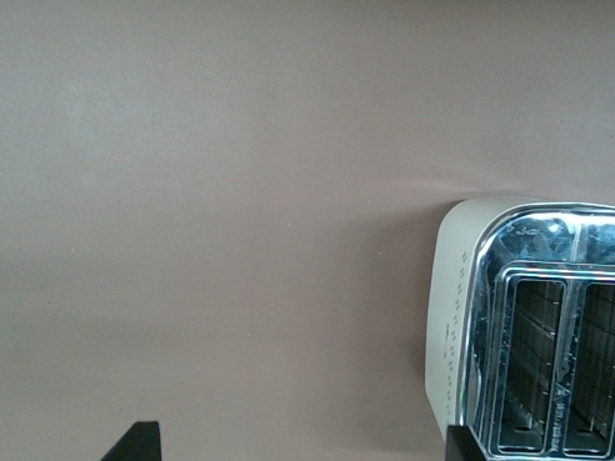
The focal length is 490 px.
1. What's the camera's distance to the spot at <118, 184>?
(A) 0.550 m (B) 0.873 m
(A)
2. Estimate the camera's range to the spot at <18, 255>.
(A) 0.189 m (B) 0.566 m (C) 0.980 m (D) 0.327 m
(B)
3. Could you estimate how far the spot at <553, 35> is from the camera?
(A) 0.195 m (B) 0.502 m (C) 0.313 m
(B)
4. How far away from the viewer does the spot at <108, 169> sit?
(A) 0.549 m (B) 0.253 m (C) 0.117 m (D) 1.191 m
(A)
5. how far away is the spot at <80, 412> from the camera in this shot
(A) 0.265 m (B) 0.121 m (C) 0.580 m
(C)
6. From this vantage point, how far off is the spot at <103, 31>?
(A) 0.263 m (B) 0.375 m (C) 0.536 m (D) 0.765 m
(C)
